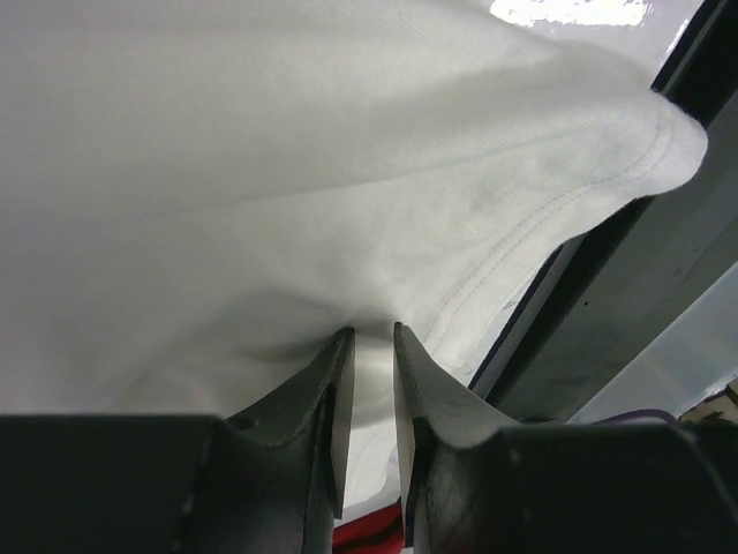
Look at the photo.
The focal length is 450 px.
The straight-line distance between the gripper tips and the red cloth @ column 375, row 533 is 12.0in.
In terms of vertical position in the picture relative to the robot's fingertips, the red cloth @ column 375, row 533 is further down.
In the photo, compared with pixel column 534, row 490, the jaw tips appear higher.
